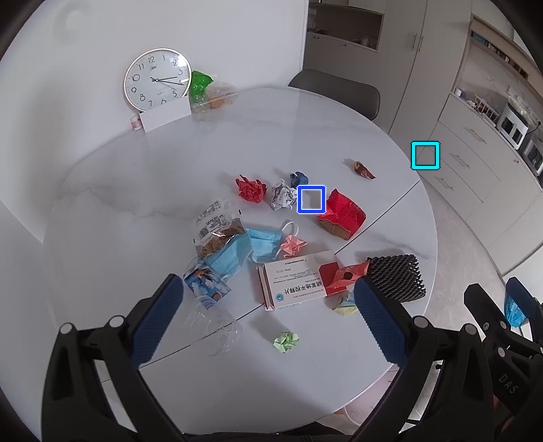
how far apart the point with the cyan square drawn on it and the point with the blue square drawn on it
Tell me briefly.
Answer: Approximately 1.863 m.
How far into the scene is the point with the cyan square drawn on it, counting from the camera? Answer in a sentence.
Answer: It's 1.509 m away.
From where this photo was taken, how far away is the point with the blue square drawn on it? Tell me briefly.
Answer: Maybe 0.463 m.
